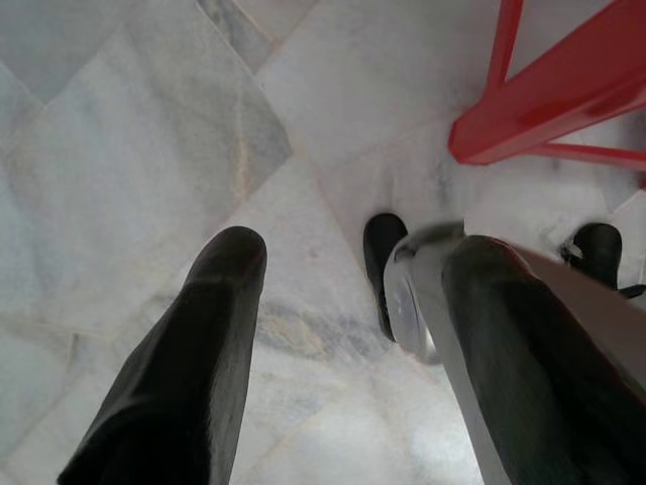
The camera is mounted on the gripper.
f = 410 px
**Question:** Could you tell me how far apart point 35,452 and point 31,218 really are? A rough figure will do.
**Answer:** 40 cm

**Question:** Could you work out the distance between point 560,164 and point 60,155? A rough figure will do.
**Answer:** 77 cm

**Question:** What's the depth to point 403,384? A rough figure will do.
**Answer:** 65 cm

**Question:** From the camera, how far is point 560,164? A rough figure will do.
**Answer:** 60 cm

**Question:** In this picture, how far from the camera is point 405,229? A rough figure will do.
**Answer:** 61 cm

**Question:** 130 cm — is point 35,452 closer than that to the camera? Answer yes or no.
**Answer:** yes

